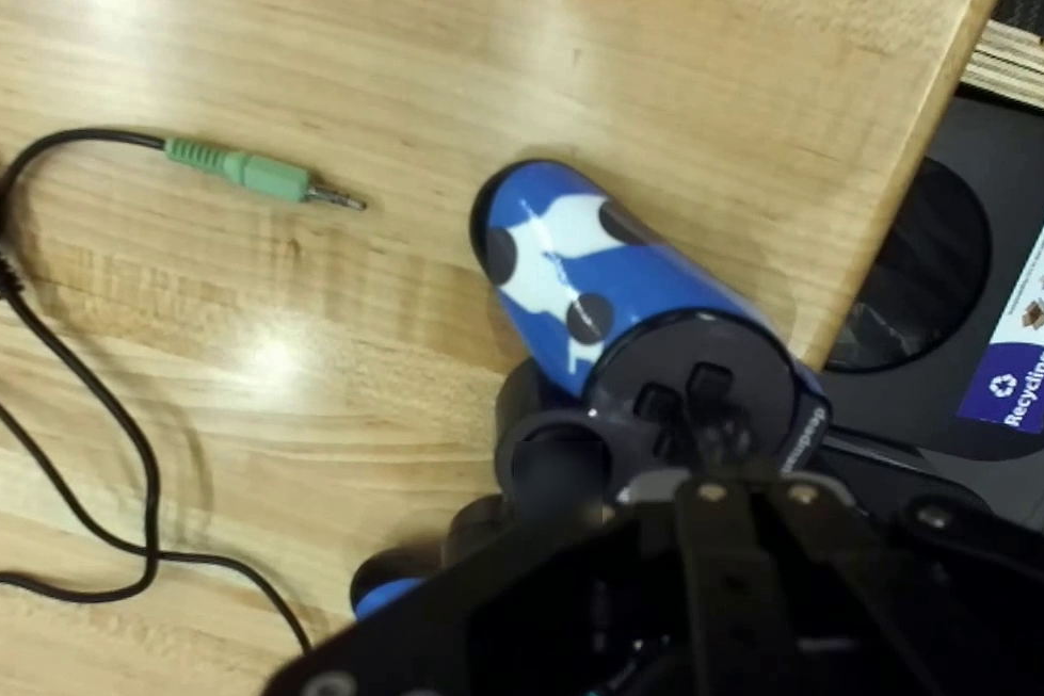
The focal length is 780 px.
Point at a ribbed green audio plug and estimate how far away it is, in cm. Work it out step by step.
Pixel: (247, 170)
Edges: (165, 148), (365, 203)
Span in the image = √((365 - 165)² + (203 - 148)²) = 207 px
Physical span ≈ 5.1 cm
Depth = focal length · physical span / span in the image = 780 · 5.1 / 207 = 19.2 cm
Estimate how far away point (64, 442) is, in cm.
24.8
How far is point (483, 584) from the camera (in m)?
0.101
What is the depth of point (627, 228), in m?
0.178
